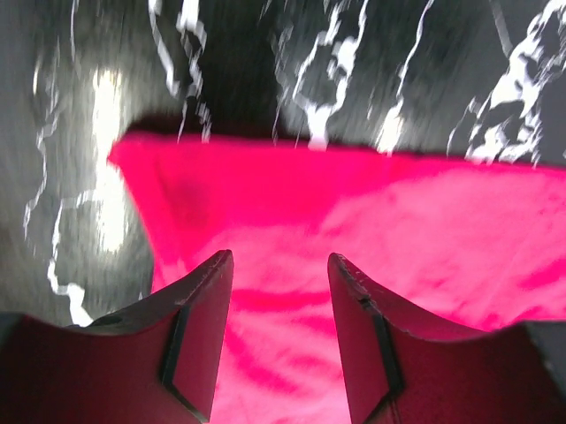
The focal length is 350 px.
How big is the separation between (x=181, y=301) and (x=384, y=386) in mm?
52

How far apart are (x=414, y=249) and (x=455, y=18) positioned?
0.121 meters

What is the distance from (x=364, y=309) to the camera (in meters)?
0.086

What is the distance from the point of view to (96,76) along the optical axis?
131mm

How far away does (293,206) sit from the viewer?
17.6 centimetres

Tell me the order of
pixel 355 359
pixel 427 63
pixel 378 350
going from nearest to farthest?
1. pixel 378 350
2. pixel 355 359
3. pixel 427 63

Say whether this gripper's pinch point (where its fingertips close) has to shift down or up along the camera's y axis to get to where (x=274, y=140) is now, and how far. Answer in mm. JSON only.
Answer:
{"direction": "up", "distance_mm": 54}

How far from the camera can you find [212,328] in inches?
4.37

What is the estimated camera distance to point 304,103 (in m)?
0.153

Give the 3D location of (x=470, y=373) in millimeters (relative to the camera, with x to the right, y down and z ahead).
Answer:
(24, 20, 44)

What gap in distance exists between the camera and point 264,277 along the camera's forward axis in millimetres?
194

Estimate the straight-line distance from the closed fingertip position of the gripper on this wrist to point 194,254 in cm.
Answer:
5.3

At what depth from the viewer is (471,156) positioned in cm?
18.4

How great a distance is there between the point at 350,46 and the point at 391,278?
0.445 feet

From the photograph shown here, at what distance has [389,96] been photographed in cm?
15.9

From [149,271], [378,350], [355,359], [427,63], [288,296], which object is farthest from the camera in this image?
[288,296]

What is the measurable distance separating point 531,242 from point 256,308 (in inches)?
7.20

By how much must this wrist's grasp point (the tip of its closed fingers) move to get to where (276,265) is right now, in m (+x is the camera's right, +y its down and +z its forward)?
(-0.003, 0.009, 0.042)

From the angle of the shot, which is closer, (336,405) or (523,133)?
(523,133)

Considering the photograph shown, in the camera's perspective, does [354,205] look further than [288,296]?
No

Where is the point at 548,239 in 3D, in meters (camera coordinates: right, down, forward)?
(0.174, 0.016, 0.224)

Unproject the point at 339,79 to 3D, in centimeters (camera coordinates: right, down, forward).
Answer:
(2.4, -5.9, 15.1)

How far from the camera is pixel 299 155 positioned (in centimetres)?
16.4

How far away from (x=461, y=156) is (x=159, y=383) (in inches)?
7.01

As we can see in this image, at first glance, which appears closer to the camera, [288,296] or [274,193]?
[274,193]

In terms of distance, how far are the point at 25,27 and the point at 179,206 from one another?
8.6 centimetres

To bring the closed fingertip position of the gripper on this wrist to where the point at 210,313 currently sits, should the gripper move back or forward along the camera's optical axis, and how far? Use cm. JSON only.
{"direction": "back", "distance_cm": 4.2}
